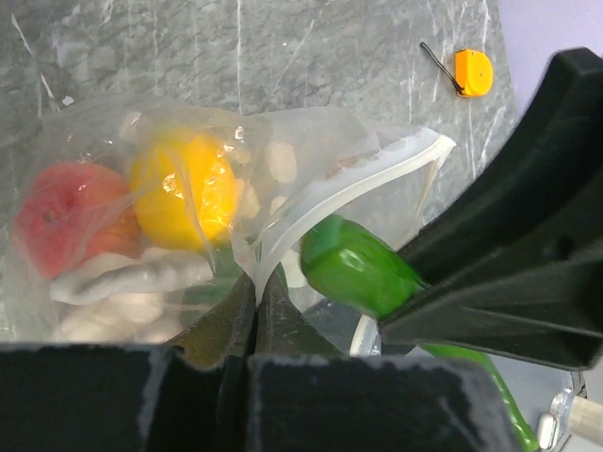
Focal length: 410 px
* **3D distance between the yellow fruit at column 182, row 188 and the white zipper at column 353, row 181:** 0.138 metres
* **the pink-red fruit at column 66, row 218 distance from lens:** 0.271 metres
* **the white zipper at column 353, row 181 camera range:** 0.145 metres
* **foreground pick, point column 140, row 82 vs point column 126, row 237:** point column 126, row 237
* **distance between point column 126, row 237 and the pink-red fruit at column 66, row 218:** 0.055 metres
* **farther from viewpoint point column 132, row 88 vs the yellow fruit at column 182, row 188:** point column 132, row 88
